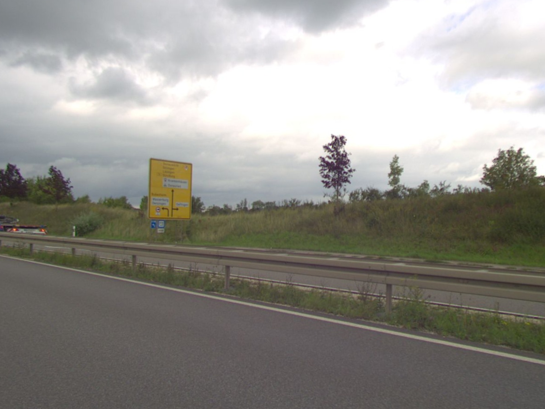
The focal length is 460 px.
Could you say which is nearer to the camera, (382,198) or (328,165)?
(328,165)

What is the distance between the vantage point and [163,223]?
34.6 metres

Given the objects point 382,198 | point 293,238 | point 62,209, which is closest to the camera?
point 293,238

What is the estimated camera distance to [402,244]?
26.1m

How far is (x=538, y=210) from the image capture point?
2295 cm

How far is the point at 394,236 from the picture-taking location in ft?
89.0

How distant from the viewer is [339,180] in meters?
31.3

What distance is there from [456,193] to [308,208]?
11783 mm

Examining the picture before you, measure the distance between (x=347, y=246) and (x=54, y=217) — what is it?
41779 millimetres

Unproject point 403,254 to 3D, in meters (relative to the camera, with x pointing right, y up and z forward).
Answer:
(7.18, -2.64, 24.79)

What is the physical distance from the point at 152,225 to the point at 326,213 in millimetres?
17158

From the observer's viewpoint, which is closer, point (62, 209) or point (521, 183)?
point (521, 183)

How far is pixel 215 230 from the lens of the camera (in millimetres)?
37346

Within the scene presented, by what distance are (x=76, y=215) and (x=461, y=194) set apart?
42006 mm

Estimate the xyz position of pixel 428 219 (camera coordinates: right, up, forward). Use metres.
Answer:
(9.37, -0.86, 27.16)

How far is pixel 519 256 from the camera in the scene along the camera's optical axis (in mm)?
21157

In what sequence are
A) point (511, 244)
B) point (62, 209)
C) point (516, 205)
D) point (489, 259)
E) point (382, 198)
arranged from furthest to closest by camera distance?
point (62, 209) → point (382, 198) → point (516, 205) → point (511, 244) → point (489, 259)

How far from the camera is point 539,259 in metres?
20.3

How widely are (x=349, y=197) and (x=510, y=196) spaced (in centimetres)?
1298

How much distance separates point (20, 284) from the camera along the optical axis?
33.8ft

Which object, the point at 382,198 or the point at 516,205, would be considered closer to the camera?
the point at 516,205

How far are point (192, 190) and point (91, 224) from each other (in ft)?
46.3

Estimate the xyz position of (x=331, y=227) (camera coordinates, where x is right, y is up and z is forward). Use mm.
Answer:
(3991, -1505, 30761)
